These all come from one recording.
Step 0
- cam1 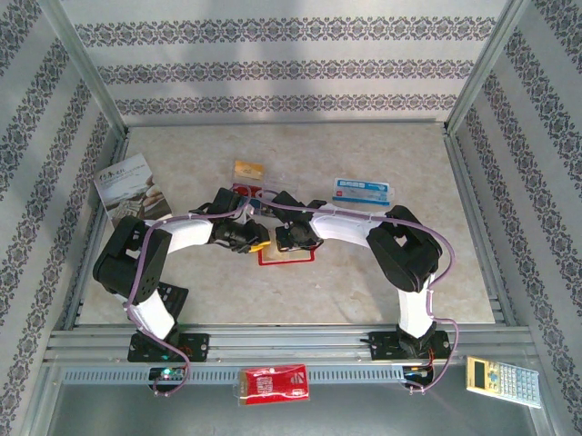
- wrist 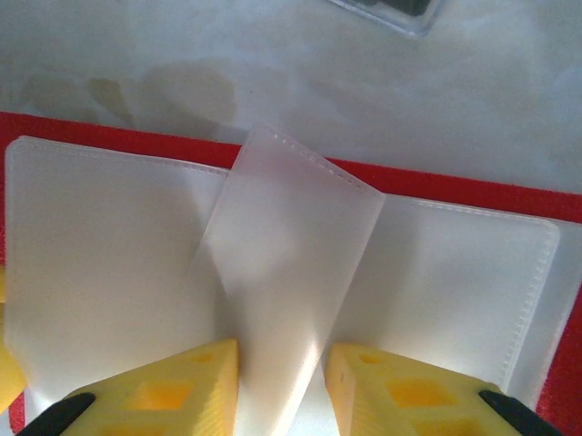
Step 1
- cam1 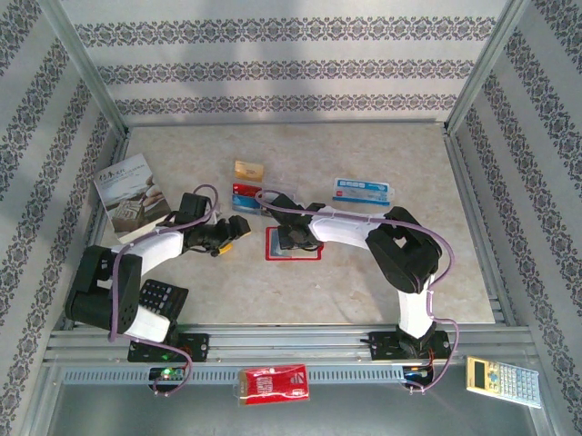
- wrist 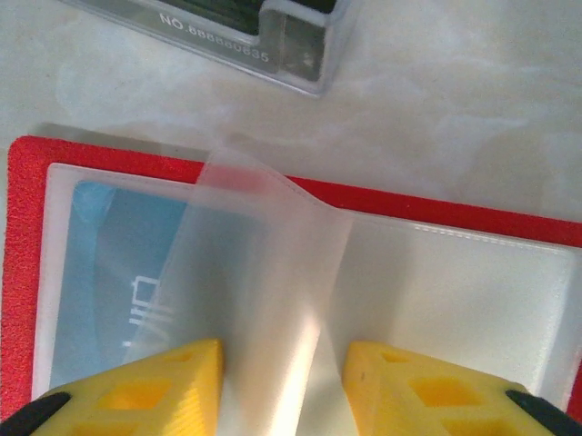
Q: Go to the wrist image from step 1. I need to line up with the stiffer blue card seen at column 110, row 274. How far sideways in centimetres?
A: Left by 4.9 cm
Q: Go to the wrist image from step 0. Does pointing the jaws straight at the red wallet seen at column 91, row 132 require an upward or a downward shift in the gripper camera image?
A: Up
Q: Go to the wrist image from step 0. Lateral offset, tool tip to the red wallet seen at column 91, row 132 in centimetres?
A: Left by 5.2 cm
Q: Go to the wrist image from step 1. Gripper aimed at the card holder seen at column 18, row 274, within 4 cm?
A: No
